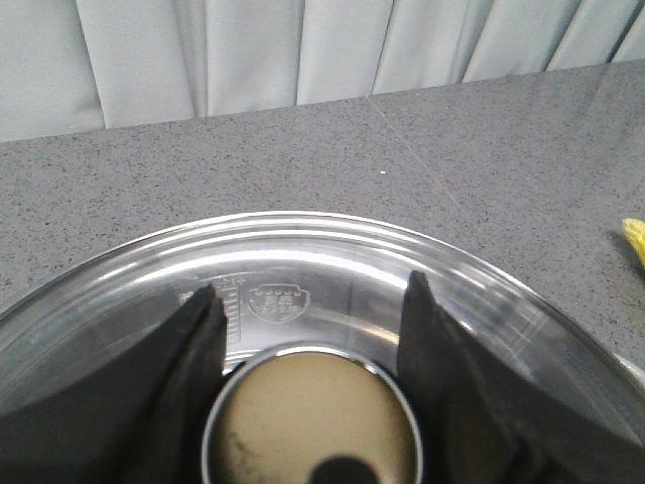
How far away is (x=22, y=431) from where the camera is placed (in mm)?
63

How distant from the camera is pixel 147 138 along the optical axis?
1.491 ft

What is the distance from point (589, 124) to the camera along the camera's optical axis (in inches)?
22.43

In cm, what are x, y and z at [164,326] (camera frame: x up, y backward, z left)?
(-2.1, -9.7, 3.1)

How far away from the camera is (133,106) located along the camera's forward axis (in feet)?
1.479

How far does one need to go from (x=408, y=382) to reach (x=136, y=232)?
30.7 cm

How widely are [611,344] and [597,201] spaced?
166 millimetres

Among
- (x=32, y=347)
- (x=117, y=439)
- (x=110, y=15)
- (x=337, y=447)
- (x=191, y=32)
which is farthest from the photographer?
(x=191, y=32)

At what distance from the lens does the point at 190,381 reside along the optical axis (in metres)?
0.091

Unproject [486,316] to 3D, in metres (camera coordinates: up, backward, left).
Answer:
(-0.037, -0.193, -0.063)

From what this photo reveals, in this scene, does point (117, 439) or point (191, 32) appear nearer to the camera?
point (117, 439)

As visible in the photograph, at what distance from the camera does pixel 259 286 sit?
210 mm

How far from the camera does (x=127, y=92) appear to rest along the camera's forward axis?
1.439 feet

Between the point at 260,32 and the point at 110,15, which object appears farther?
the point at 260,32

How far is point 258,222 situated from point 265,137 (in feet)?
0.927

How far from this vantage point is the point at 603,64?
2.264 ft

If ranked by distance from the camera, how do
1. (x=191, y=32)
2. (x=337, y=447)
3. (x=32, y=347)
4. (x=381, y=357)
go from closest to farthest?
(x=337, y=447) → (x=32, y=347) → (x=381, y=357) → (x=191, y=32)

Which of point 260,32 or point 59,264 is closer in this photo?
point 59,264

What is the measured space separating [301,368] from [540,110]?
0.566 meters

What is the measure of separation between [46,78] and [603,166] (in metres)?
0.526

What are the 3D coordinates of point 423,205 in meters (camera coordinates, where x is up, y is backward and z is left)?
(0.013, -0.437, -0.089)

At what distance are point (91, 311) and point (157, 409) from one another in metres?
0.119

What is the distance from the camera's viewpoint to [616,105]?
611mm
